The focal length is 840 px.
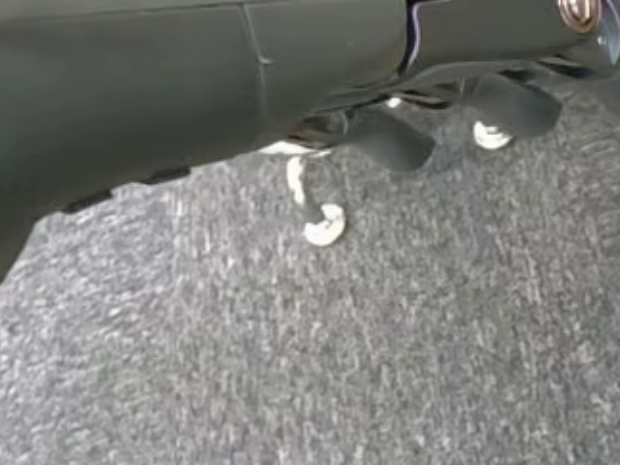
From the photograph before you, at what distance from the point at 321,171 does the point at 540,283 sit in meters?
0.313

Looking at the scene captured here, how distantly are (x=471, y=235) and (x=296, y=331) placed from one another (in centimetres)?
20.9

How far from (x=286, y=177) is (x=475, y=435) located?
1.302 feet

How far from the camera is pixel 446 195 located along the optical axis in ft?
2.856

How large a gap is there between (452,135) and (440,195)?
73 millimetres

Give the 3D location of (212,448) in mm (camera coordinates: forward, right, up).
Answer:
(875, -96, -221)

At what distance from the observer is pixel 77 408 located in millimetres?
994

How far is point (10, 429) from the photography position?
3.391 feet

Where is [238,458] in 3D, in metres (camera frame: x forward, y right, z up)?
(0.853, -0.068, -0.227)

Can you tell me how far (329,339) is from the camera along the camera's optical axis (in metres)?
0.862

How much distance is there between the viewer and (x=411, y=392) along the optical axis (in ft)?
2.563

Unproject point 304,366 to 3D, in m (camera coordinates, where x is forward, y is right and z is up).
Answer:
(0.863, -0.003, -0.136)

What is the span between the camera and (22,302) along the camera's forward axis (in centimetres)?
111.9

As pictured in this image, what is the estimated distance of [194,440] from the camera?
0.890 metres

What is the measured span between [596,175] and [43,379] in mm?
672

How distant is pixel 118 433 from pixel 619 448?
548mm

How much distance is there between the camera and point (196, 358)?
3.081ft

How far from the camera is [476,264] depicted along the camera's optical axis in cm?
81.2
